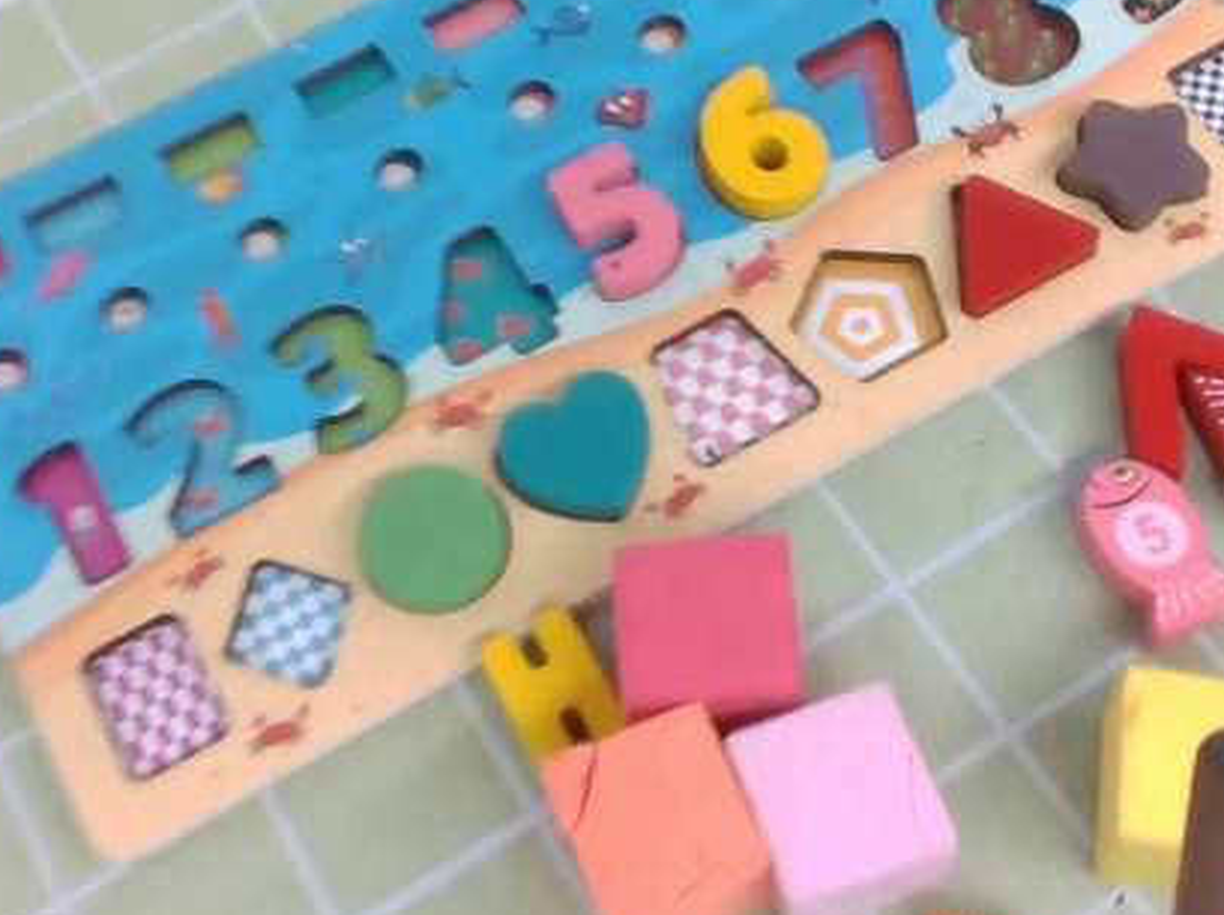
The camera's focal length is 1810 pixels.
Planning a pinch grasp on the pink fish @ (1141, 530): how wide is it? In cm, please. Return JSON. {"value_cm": 2.4}
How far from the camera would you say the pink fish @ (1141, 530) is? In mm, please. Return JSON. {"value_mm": 390}
